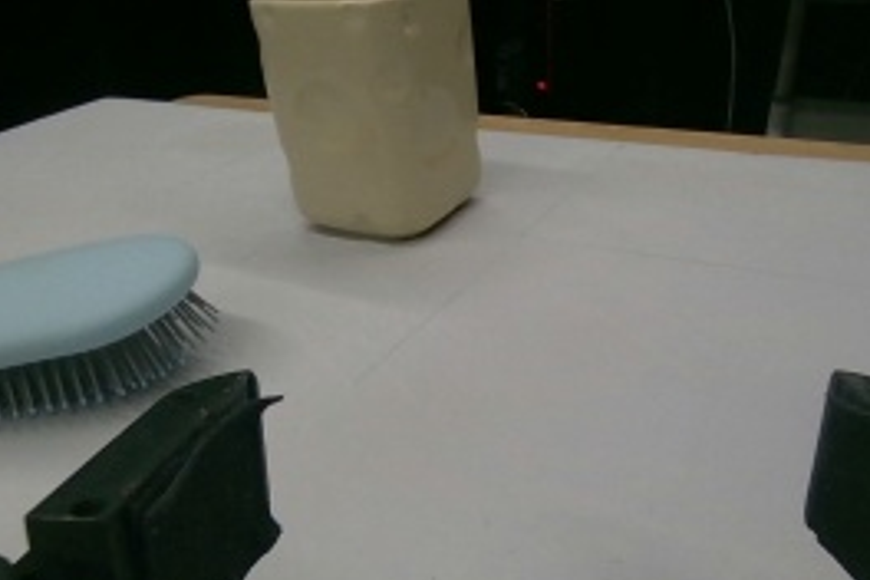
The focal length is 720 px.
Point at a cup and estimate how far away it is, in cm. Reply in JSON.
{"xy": [370, 103], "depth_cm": 30.7}
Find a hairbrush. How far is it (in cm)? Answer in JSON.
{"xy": [31, 321], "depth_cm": 22.6}
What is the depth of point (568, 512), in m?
0.198
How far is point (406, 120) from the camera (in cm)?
31.5
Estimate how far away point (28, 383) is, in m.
0.244
